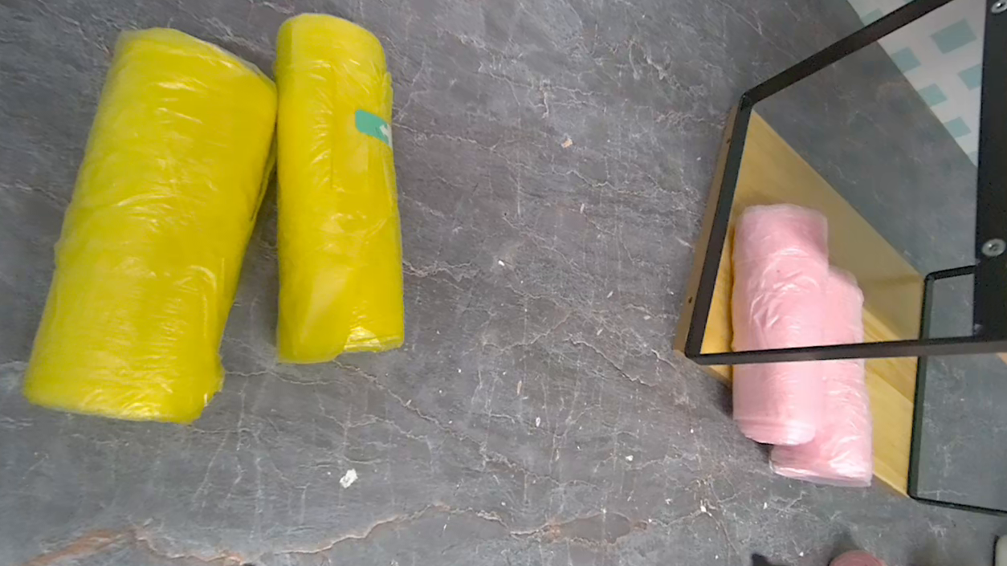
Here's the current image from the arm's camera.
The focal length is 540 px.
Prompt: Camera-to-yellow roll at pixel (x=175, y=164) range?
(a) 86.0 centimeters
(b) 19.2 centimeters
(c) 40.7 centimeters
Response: b

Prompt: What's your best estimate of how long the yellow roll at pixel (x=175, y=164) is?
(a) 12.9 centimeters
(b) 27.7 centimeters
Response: a

